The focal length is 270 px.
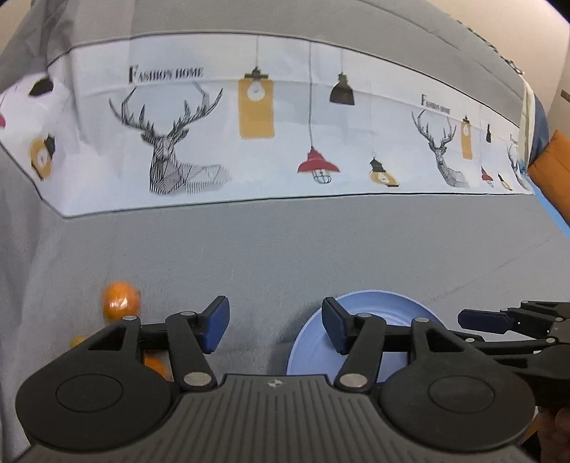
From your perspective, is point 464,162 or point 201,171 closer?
point 201,171

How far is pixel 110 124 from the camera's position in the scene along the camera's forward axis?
0.345 m

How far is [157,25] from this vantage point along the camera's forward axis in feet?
0.965

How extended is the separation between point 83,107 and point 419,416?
0.511 metres

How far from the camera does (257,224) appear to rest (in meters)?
0.343

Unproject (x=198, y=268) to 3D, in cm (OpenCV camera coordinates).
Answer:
(-8.7, 3.3, 28.0)

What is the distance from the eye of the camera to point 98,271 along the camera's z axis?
0.810ft

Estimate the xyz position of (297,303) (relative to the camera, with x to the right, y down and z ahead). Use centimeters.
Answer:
(2.0, 6.8, 27.2)

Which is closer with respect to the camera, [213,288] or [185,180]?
[213,288]

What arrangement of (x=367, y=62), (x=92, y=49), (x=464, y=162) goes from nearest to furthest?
(x=92, y=49), (x=367, y=62), (x=464, y=162)

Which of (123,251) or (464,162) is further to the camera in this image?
(464,162)

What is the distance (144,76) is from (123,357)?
437 mm

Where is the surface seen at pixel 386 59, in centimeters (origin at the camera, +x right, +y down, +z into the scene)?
(23.4, -38.5, 44.1)

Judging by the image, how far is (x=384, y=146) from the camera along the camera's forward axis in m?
0.502

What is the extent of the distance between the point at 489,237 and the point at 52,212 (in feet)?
2.520

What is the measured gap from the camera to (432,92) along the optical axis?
507mm

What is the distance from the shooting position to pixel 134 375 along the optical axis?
0.056 metres

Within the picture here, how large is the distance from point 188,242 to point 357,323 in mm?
247

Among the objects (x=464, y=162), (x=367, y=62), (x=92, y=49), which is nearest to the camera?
(x=92, y=49)

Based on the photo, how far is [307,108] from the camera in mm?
437

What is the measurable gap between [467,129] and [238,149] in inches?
26.49

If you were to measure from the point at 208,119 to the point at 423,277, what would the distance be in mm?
406

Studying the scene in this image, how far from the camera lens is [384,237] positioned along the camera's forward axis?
14.40 inches
